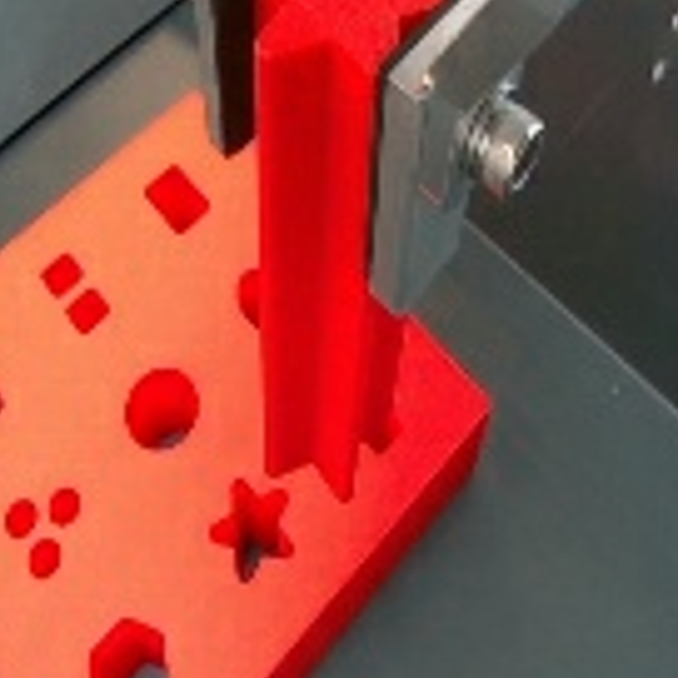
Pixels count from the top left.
> Need depth of pixel column 391, row 575 from the camera. Answer in inches. Round it.
15
> Range to pixel column 560, row 196 (inches)? Round it.
17
> If you stretched a string from pixel column 346, row 241 straight to pixel column 351, row 590, how long would it be (inches)? Round it.
9
> Distance of pixel column 401, row 605 relative to pixel column 376, row 112 (inches)? Round it.
11
> Which one's further back, pixel column 401, row 605 or pixel column 376, row 112?
pixel column 401, row 605
> Of pixel column 351, row 590 and pixel column 346, row 241, which lies nearer to the camera?
pixel column 346, row 241
> Estimate the true distance between pixel column 391, row 575 and pixel column 560, row 196. Answer in inches. Round it.
7
